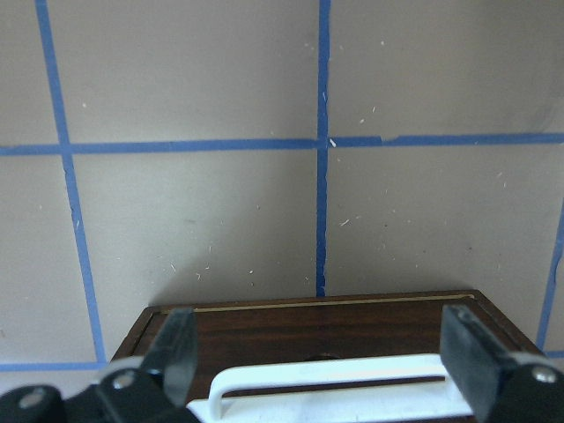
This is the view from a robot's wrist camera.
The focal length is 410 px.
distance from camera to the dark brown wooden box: 369 mm.
